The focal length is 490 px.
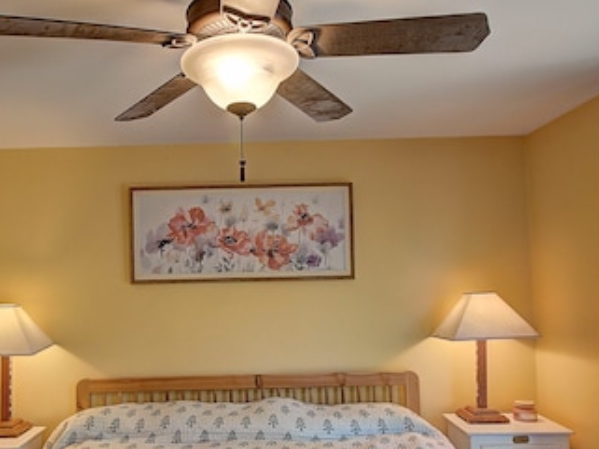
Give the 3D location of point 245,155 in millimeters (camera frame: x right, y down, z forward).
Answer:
(-386, -450, 3369)

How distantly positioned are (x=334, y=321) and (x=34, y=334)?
1.92m

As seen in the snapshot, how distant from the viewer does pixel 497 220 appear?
3490mm

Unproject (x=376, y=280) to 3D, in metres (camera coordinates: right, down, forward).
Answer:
(0.49, 0.39, 3.34)

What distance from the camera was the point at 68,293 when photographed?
311 cm

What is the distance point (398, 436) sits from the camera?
8.61 ft

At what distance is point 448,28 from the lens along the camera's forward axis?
1.44m

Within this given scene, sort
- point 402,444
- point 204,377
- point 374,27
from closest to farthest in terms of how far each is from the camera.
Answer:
point 374,27 < point 402,444 < point 204,377

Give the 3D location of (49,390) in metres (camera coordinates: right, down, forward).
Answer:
(-1.66, 1.10, 2.99)

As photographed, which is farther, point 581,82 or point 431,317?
point 431,317

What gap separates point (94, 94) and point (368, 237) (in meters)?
1.91

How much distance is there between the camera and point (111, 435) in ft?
8.52

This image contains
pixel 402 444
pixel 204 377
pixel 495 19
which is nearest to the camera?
pixel 495 19

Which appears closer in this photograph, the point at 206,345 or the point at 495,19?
the point at 495,19

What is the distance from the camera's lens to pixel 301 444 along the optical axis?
8.40 feet

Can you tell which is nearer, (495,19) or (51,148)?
(495,19)

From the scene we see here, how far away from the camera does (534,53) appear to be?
7.77 feet

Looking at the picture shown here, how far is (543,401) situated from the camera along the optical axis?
3263 mm

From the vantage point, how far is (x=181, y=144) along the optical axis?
3.31 meters

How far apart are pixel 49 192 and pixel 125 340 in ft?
3.68

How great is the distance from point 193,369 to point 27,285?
125 centimetres

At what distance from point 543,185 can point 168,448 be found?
2.81m

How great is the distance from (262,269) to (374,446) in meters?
1.31
